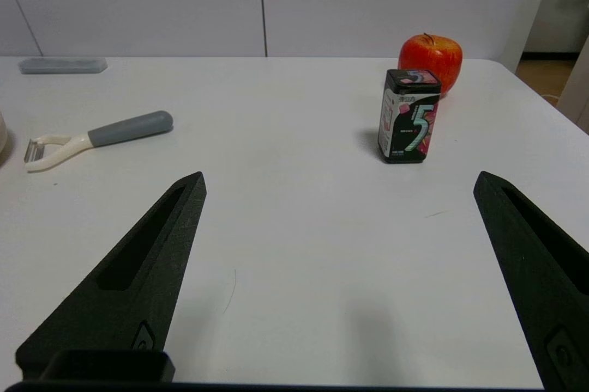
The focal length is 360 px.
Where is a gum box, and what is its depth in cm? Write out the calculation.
Location: (410, 115)
Endpoints: (402, 163), (415, 69)
Apparent span = √((415 − 402)² + (163 − 69)²) = 95 px
Real span ≈ 8.9 cm
Distance = focal length × real span ÷ apparent span = 360 × 8.9 ÷ 95 = 33.7 cm
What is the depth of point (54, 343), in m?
0.067
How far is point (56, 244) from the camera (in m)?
0.270
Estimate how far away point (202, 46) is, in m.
0.633
